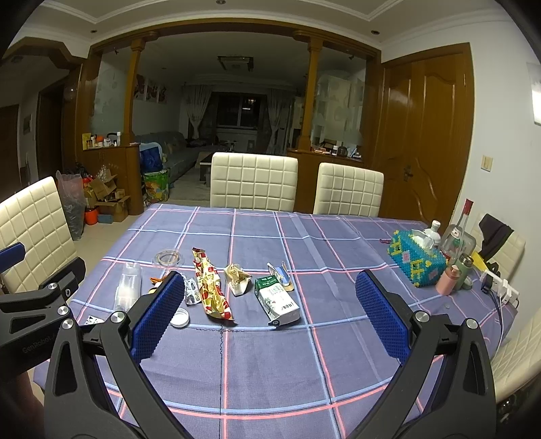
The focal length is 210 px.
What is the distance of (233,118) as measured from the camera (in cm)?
525.7

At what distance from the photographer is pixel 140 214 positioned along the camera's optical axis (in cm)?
226.8

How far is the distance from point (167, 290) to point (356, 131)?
8.784ft

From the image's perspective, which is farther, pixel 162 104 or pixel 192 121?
pixel 192 121

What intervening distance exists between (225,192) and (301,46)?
2.930 m

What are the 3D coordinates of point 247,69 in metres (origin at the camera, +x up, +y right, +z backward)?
(3.130, -0.480, -3.618)

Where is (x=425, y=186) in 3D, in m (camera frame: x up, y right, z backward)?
(0.244, 1.254, -1.327)

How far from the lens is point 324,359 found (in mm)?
285

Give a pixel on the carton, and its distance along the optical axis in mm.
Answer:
(276,300), 360 mm

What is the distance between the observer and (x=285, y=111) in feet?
16.956

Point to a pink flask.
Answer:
[448,280]

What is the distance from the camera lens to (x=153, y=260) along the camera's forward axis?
465 millimetres

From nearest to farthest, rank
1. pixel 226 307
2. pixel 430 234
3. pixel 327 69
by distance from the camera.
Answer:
pixel 226 307, pixel 430 234, pixel 327 69

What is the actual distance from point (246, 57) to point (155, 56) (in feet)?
5.665

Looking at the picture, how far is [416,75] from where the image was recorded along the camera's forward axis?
120.4 centimetres

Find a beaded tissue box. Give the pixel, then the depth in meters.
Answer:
(416, 258), 0.482 meters

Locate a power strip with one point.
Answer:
(500, 290)

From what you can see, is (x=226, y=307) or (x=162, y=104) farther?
(x=162, y=104)

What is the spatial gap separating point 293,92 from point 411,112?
438.2 cm

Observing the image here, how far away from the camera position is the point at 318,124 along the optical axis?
2.418m

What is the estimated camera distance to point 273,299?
1.186 feet
